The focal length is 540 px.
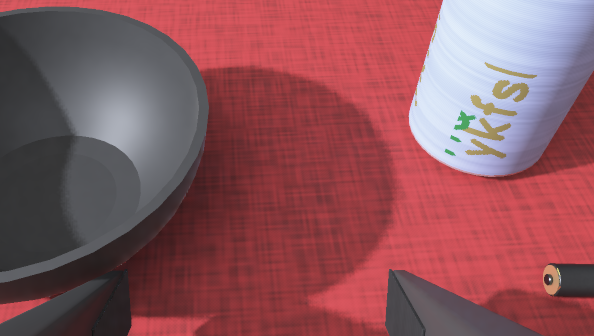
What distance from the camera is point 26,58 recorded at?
200 millimetres

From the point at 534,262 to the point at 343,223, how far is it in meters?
0.065

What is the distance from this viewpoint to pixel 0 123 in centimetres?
20.0

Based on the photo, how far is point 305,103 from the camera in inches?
9.26

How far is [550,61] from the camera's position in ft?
0.553

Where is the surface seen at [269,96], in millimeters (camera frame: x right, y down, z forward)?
(-12, -31, 237)

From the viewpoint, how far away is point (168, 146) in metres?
0.191

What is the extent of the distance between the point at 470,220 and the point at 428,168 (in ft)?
0.087

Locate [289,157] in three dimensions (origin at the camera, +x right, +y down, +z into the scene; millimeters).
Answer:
(-3, -4, 214)

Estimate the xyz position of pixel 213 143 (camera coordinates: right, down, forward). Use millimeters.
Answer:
(-34, -10, 216)

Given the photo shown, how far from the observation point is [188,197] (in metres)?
0.198

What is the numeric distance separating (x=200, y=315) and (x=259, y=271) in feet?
0.080

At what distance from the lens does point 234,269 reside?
17.9cm

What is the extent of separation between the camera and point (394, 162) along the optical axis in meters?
0.216

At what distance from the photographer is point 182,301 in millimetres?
170
